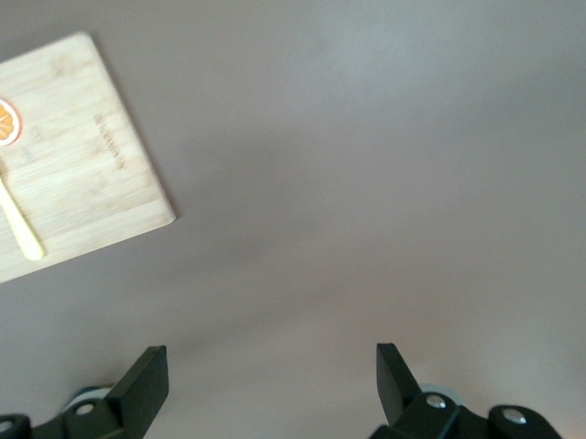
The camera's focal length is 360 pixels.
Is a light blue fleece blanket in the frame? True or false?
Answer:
false
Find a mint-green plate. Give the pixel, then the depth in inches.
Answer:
mint-green plate not visible
Point to a rectangular wooden cutting board, then give the depth in inches.
Answer:
column 82, row 164, 17 inches
